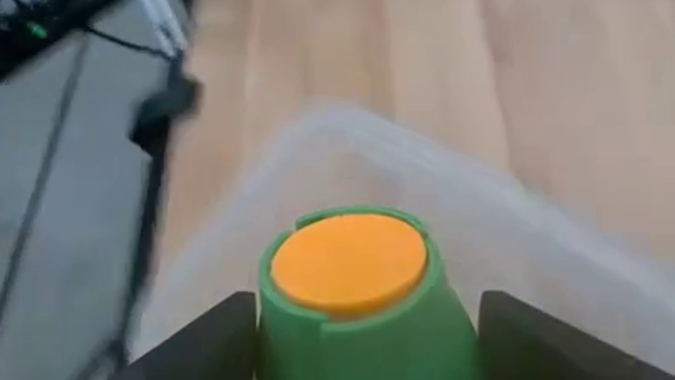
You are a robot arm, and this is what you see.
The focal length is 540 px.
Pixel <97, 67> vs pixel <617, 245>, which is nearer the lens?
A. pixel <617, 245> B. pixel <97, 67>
A.
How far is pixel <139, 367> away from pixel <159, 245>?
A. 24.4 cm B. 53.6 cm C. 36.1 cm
A.
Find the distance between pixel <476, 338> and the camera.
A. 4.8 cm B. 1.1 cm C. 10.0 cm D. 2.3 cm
C.
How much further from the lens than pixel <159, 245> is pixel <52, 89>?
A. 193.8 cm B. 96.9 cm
A.
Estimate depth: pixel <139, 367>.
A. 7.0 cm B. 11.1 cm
A.
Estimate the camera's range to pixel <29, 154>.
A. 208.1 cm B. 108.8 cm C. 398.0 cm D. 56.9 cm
A.
